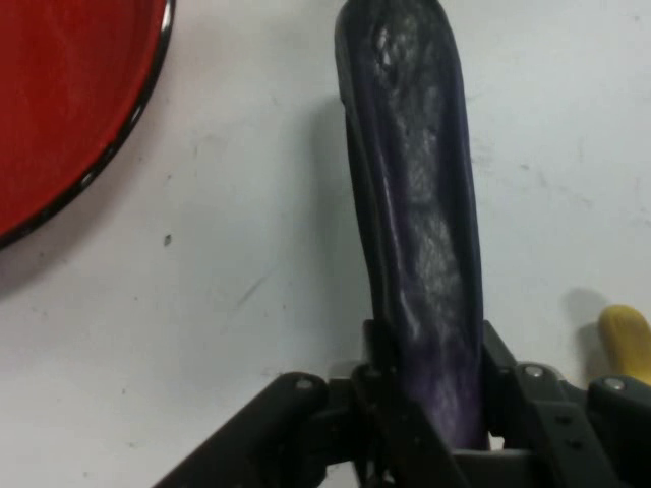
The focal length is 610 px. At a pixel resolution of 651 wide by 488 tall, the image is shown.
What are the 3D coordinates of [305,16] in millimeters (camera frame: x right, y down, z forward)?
(-9, -99, 269)

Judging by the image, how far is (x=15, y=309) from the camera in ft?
0.844

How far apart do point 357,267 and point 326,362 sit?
1.59 inches

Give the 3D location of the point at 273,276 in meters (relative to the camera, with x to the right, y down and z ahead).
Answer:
(-0.022, 0.014, 0.254)

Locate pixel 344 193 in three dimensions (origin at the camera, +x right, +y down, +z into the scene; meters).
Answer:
(0.008, -0.021, 0.257)

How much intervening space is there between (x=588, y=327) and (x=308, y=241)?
0.118 m

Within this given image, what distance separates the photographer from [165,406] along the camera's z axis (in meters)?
0.247

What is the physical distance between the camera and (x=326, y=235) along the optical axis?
0.839 feet

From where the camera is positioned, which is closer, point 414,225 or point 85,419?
point 414,225

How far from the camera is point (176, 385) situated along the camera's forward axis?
24.8 centimetres

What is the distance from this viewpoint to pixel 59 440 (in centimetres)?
24.8

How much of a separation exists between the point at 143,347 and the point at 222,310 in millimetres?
35

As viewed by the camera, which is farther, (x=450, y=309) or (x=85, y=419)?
(x=85, y=419)

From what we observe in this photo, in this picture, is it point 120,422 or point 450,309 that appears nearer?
point 450,309

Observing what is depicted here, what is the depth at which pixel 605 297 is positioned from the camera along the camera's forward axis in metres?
0.251

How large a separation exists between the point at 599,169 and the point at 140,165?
19.4cm

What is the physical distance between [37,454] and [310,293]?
126 millimetres

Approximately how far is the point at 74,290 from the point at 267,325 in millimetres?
81

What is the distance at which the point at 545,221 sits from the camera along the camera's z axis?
0.256 m

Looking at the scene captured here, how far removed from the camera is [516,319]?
0.250 meters

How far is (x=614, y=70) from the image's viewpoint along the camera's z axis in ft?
0.862
